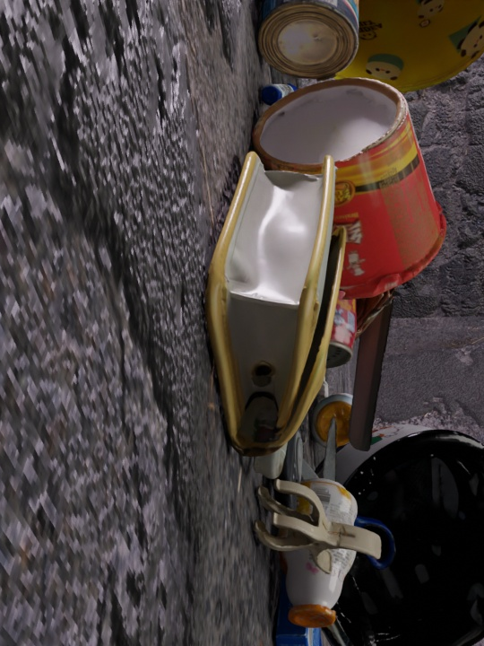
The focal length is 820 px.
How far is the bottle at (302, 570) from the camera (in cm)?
63.7
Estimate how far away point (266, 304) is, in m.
0.468
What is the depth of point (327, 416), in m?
1.022
